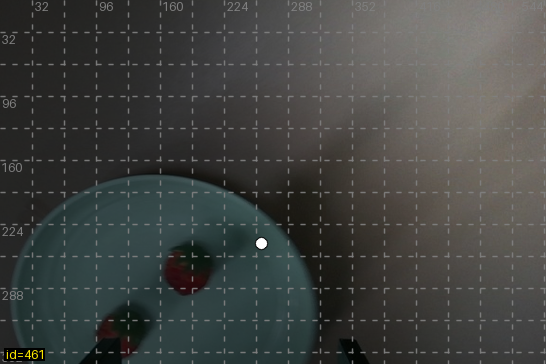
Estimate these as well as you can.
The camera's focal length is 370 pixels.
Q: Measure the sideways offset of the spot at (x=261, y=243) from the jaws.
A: Roughly 1.5 centimeters right for the spot at (x=261, y=243).
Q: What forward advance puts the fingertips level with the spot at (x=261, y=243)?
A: 7.6 centimeters along the approach axis.
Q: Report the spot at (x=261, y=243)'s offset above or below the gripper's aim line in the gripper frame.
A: A correction of 3.3 centimeters up.
